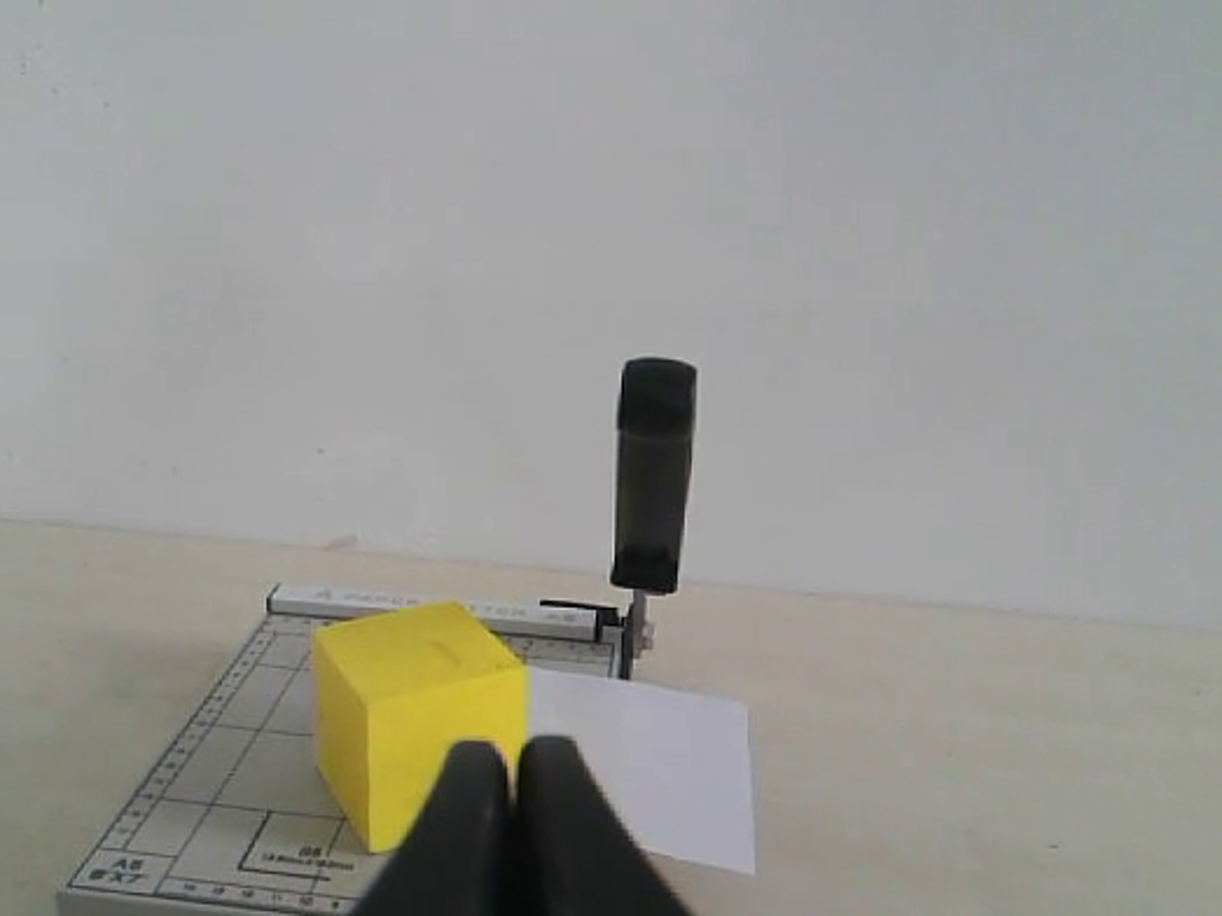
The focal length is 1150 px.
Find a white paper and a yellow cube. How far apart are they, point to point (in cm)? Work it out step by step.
White paper: at (664, 753), depth ≈ 46.8 cm
Yellow cube: at (414, 678), depth ≈ 40.1 cm
Difference across the image ≈ 10.4 cm
Depth difference = 46.8 − 40.1 = 6.7 cm
Total distance = √(difference across the image² + depth difference²) = √(10.4² + 6.7²) = 12.4 cm
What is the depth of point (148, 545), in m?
0.742
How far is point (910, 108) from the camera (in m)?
0.587
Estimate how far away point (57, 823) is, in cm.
48.0
